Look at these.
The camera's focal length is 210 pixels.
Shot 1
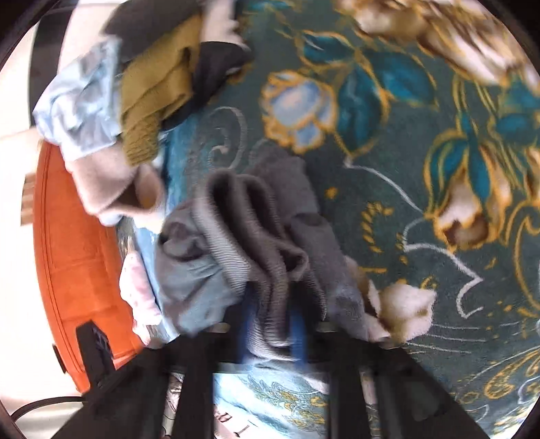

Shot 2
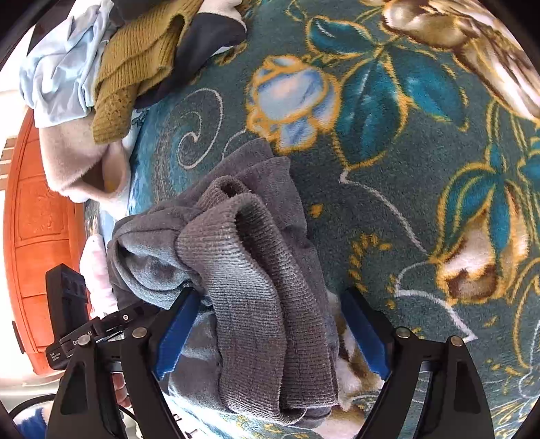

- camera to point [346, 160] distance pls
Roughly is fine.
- 10 cm
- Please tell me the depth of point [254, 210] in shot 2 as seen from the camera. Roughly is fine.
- 8 cm
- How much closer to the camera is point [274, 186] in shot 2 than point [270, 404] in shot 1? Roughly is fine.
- 10 cm
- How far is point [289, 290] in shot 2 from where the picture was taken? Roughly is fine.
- 8 cm
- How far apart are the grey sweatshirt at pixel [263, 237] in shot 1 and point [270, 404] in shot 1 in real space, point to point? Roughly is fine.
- 25 cm
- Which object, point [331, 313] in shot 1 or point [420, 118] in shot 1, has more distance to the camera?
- point [331, 313] in shot 1
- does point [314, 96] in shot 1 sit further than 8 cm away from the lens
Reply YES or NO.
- YES
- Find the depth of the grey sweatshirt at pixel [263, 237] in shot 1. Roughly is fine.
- 11 cm
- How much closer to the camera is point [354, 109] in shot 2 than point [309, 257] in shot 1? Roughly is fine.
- 3 cm
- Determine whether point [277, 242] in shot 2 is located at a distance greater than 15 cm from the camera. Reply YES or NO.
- NO
